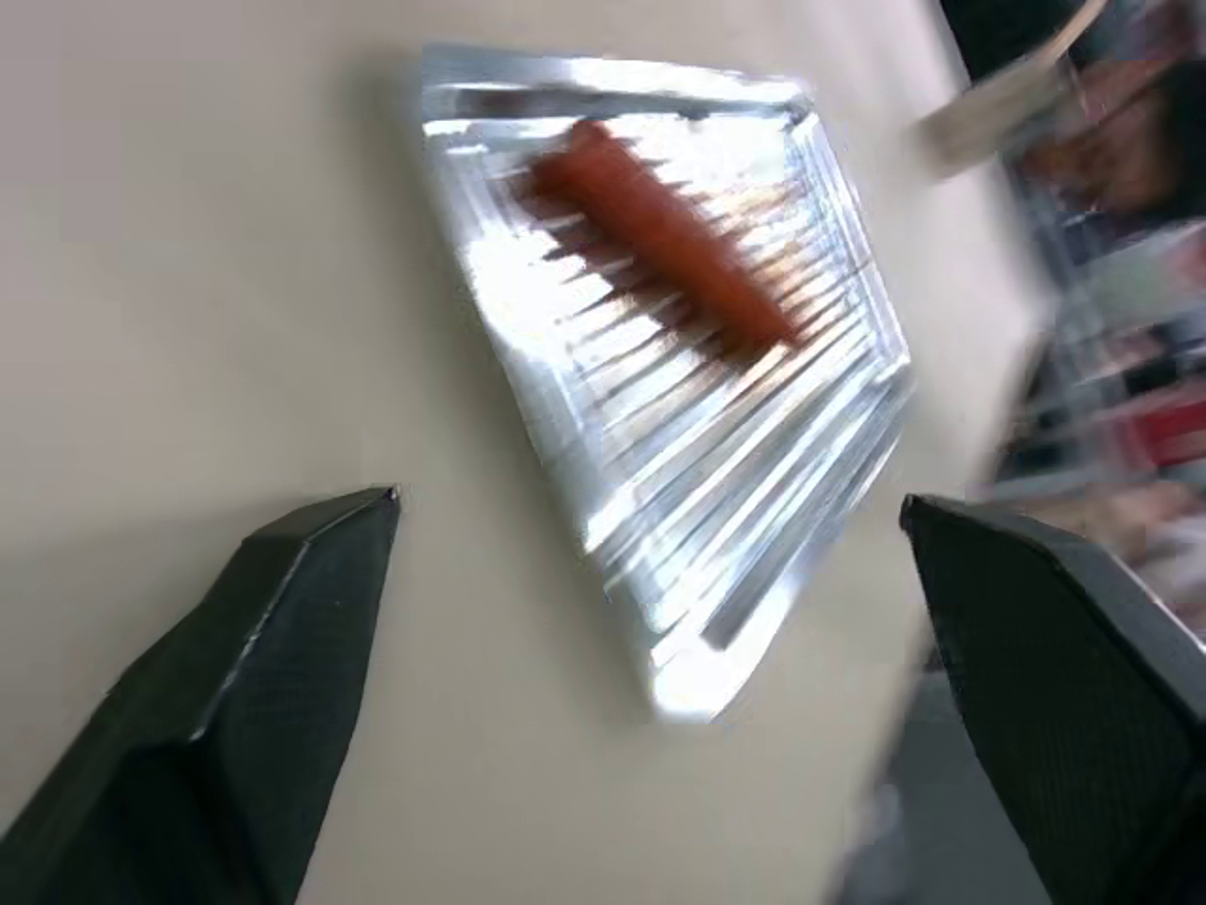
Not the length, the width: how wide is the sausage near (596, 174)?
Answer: 1.6 centimeters
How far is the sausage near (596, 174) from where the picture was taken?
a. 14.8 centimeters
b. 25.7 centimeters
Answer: a.
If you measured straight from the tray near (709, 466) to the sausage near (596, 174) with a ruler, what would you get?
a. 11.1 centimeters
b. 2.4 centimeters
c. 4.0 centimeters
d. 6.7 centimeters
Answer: d.
